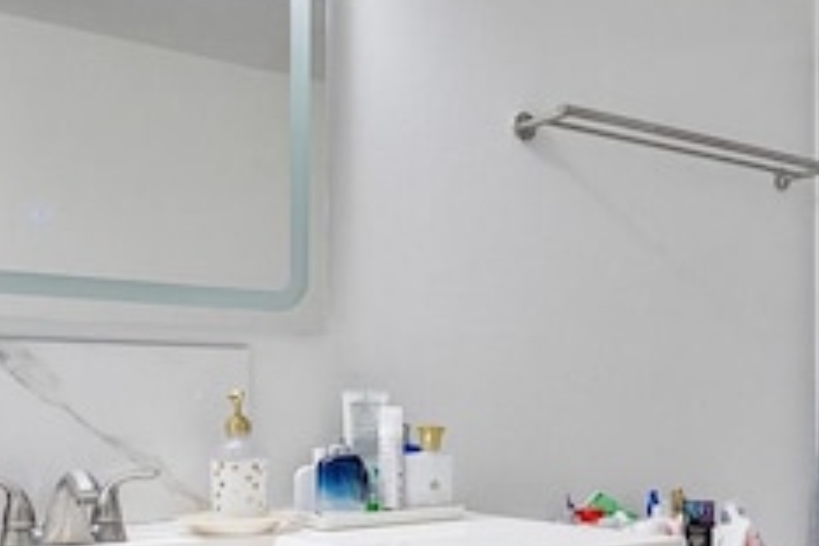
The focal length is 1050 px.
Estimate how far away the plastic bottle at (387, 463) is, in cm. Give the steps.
Edge pixels: (389, 402), (389, 511)
Actual span ≈ 16.8 cm
Apparent span = 511 − 402 = 109 px
Depth = focal length × actual span ÷ apparent span = 1050 × 16.8 ÷ 109 = 161.8 cm
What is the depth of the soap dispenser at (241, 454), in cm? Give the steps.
Edge pixels: (238, 389), (238, 519)
Actual span ≈ 18.5 cm
Apparent span = 519 − 389 = 130 px
Depth = focal length × actual span ÷ apparent span = 1050 × 18.5 ÷ 130 = 149.4 cm
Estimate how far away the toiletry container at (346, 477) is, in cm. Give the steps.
Edge pixels: (344, 443), (344, 513)
Actual span ≈ 10.5 cm
Apparent span = 513 − 443 = 70 px
Depth = focal length × actual span ÷ apparent span = 1050 × 10.5 ÷ 70 = 157.5 cm
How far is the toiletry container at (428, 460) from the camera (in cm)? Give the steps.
Edge pixels: (426, 423), (429, 507)
Actual span ≈ 13.2 cm
Apparent span = √((429 − 426)² + (507 − 423)²) = 84 px
Depth = focal length × actual span ÷ apparent span = 1050 × 13.2 ÷ 84 = 165.0 cm
